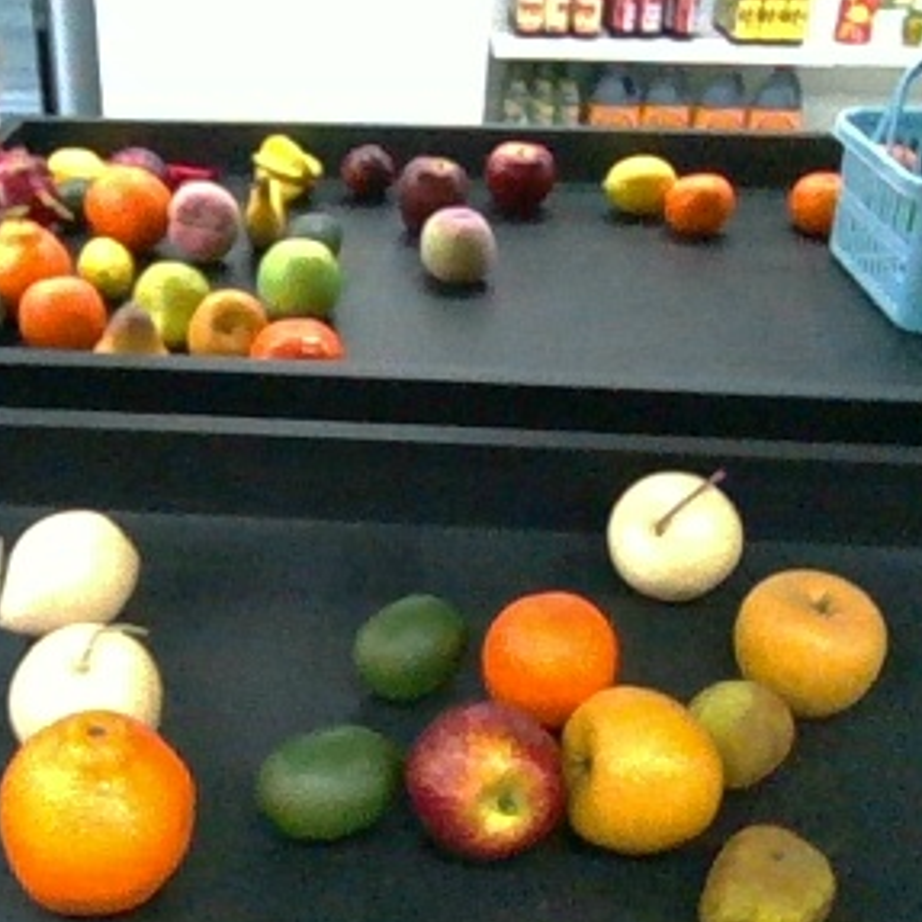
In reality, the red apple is 0.081 metres wide.
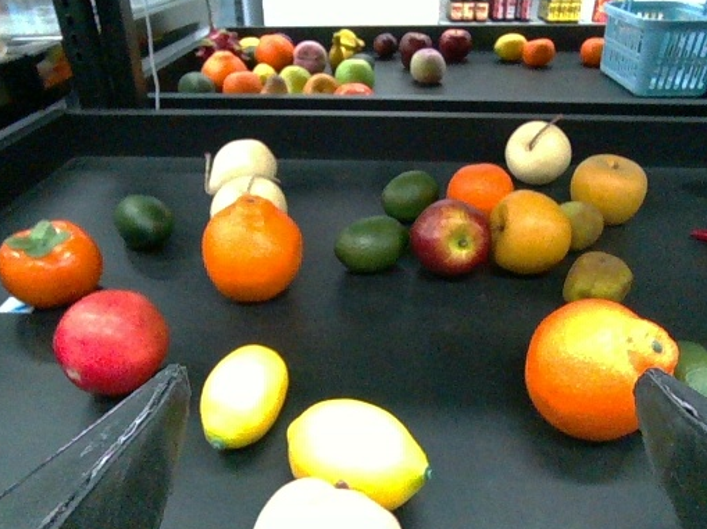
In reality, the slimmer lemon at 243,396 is 0.064 metres wide.
